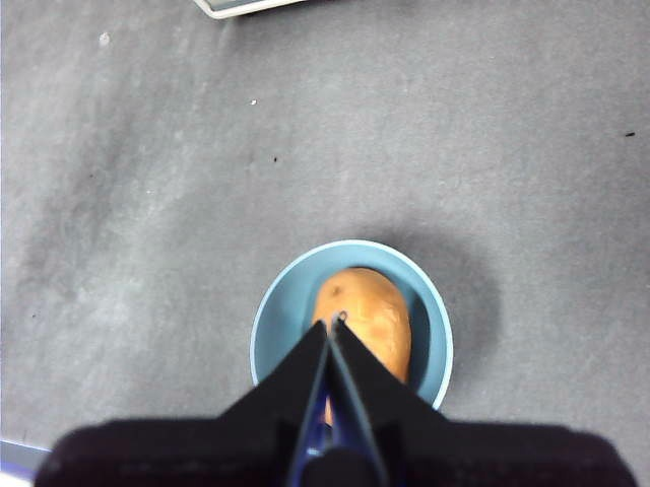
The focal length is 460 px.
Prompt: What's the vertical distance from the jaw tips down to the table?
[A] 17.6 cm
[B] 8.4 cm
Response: A

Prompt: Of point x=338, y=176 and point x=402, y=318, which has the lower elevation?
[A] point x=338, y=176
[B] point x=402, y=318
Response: A

